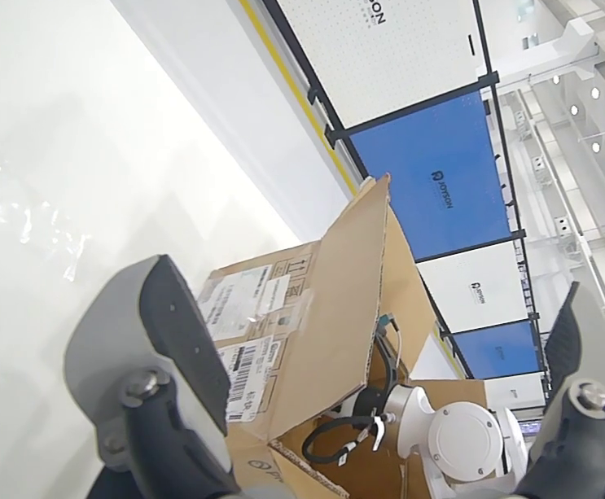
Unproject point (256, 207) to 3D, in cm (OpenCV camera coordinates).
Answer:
(-7.2, -6.7, 64.6)

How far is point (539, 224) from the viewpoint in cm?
602.3

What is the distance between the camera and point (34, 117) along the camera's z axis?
1.254ft

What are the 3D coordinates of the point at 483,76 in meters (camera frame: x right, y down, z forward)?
(1.090, -1.064, 2.250)

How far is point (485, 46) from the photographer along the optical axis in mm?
2151

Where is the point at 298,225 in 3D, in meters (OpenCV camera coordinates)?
(-0.016, -0.127, 2.083)

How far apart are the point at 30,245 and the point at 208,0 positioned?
1.899 meters

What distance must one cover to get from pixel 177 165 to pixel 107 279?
180 mm

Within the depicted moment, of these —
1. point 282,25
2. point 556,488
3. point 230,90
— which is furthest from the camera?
point 282,25

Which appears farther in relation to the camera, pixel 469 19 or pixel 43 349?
pixel 469 19

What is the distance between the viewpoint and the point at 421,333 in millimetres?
632

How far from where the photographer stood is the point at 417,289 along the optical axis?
60.8 centimetres

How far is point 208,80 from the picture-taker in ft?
5.645

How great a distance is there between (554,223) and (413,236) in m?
4.228

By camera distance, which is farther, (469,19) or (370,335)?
(469,19)

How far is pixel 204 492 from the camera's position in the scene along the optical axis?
0.230 ft

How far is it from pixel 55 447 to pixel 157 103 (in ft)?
1.263

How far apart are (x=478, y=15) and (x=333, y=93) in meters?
0.953

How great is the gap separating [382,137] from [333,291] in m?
2.535

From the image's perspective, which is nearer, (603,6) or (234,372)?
(234,372)

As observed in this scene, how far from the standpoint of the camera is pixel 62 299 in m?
0.362

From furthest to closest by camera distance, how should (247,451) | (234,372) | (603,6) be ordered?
(603,6), (234,372), (247,451)

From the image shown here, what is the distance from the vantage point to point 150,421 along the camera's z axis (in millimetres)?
77
